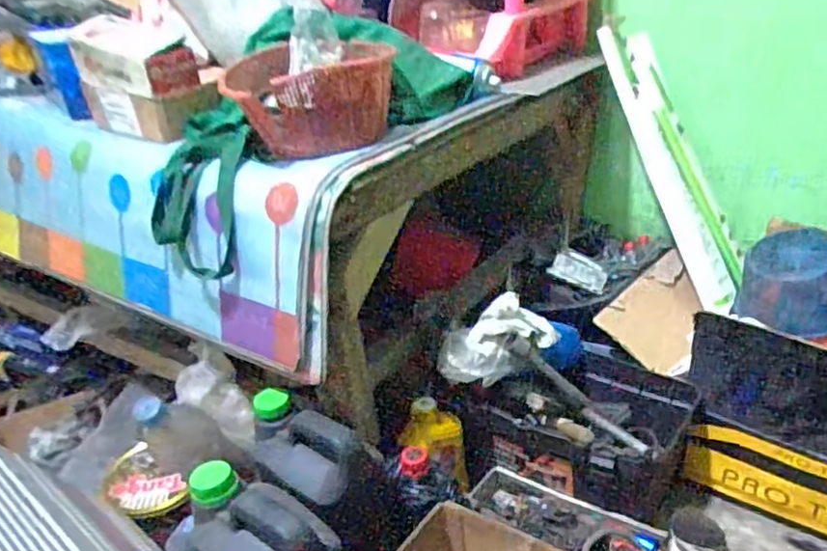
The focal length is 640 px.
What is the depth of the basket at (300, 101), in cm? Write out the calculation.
Opposite edges: (219, 91), (391, 87)
True span: about 21.1 cm
Apparent span = sqrt((391 - 219)^2 + (91 - 87)^2) = 172 px
Distance = focal length * true span / apparent span = 640 * 21.1 / 172 = 78.5 cm
